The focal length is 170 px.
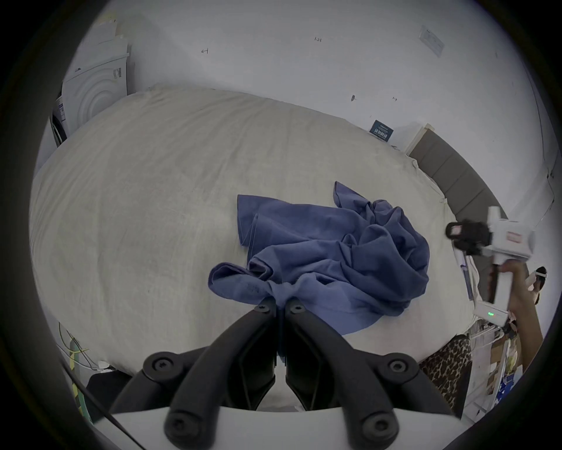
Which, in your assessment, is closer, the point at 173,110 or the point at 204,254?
the point at 204,254

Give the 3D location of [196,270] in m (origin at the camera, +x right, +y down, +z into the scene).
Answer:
(-0.109, 0.057, 0.190)

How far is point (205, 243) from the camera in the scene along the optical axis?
0.700ft

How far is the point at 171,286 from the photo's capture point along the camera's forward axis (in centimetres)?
16.8

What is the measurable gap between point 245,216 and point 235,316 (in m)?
0.142

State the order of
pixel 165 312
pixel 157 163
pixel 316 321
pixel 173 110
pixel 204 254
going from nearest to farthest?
pixel 316 321 < pixel 165 312 < pixel 204 254 < pixel 157 163 < pixel 173 110

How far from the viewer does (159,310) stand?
0.147m

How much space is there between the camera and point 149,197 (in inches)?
8.78

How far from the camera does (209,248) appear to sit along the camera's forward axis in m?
0.212

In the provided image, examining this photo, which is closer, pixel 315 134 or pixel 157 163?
pixel 157 163

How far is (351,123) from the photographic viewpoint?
2.938ft

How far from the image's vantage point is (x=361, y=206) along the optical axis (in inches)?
13.04

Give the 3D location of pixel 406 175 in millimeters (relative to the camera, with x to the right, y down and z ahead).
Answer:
(591, -237, 619)

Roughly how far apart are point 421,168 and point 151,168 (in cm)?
134.7

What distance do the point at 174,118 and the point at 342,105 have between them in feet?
3.194

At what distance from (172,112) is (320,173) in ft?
1.827

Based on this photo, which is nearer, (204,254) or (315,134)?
(204,254)

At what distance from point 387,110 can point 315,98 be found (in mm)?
521

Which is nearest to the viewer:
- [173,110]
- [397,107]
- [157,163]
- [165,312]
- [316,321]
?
[316,321]

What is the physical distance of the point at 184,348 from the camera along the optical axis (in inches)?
5.22

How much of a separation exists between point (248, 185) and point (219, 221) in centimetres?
9.4

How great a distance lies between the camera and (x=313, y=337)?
2.51 inches

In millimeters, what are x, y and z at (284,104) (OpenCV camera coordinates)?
(13, -658, 746)
